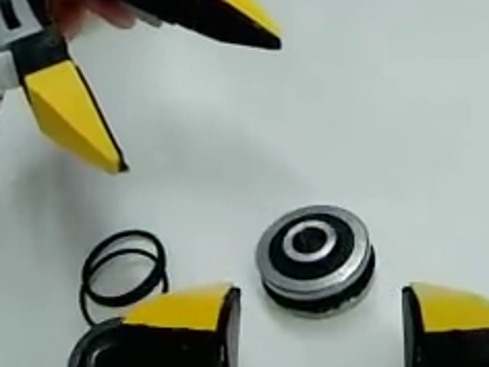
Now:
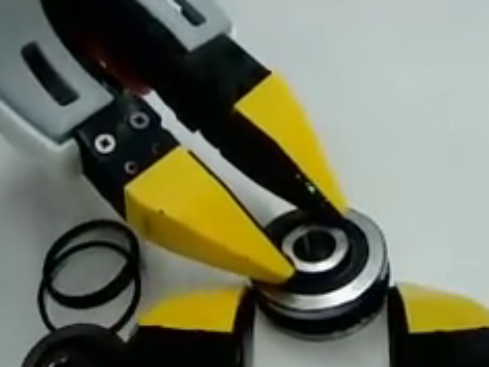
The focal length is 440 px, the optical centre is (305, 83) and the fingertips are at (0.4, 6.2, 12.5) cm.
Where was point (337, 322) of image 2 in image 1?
[331, 301]
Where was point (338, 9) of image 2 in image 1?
[337, 20]
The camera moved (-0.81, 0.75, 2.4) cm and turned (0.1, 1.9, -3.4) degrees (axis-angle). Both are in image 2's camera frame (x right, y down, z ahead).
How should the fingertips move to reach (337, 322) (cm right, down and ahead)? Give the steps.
Same point in image 1: (331, 301)
Lens distortion: noticeable, but triangulation still works here
Corrected for the turn = (331, 301) rotated by (-0.1, -1.9, 3.4) degrees = (303, 302)
Shift in x = 303 - 337 = -34 px
Pixels from centre = 303 - 305 = -2 px
Depth = (focal length × move right - pixels from centre × move ahead) / shift = (440 × (-0.81) - (-2) × 2.4) / (-34) = (-356.4 - (-4.8)) / (-34) = -351.6 / (-34) = 10.3 cm
Right of the camera ≈ 0.8 cm
Down from the camera ≈ 6.3 cm
Offset = (right, down, depth) - fingertips = (0.8, 6.3, 10.3) - (0.4, 6.2, 12.5) = (0.4, 0.1, -2.2) cm
Between the fingers? yes
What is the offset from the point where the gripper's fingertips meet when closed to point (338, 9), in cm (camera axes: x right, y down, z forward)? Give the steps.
Same point in image 1: (337, 20)
Lens distortion: small
Corrected for the turn = (337, 20) rotated by (-0.1, -1.9, 3.4) degrees = (326, 22)
Shift in y = 22 - 9 = 13 px
Pixels from centre = 22 - 83 = -61 px
Depth = (focal length × move down - pixels from centre × move ahead) / shift = (440 × 0.75 - (-61) × 2.4) / 13 = (330 - (-146.4)) / 13 = 476.4 / 13 = 36.6 cm
Right of the camera = (x - centre x) × depth / focal length = (338 - 305) × 36.6 / 440 = 2.7 cm
Down from the camera = (y - centre y) × depth / focal length = (9 - 83) × 36.6 / 440 = -6.2 cm
Offset = (right, down, depth) - fingertips = (2.7, -6.2, 36.6) - (0.4, 6.2, 12.5) = (2.3, -12.4, 24.1) cm
Between the fingers? no
